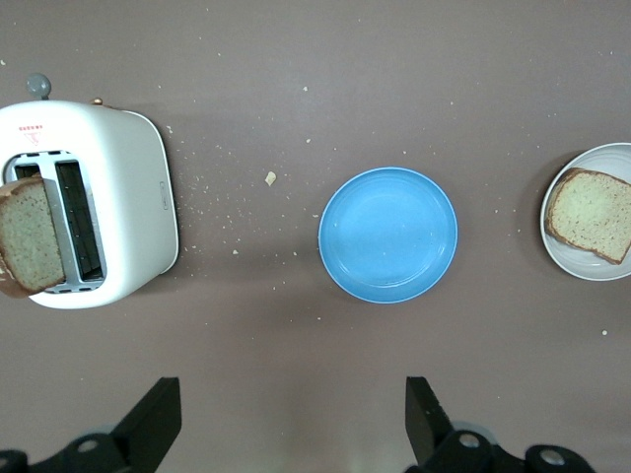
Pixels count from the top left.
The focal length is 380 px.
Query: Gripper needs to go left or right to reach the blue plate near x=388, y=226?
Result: Right
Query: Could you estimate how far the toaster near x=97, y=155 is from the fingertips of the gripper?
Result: 34.4 centimeters
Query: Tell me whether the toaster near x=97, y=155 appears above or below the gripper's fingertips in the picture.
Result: Above
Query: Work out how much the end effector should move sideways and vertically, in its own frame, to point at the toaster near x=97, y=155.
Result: 21.6 centimeters to the left, then 13.0 centimeters up
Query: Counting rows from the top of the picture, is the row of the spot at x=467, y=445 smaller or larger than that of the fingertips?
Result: Larger
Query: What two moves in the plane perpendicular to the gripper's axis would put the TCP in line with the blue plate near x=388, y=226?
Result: 11.3 centimeters to the right, then 4.9 centimeters up
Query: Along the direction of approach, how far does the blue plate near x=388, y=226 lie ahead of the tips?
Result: 40.2 centimeters
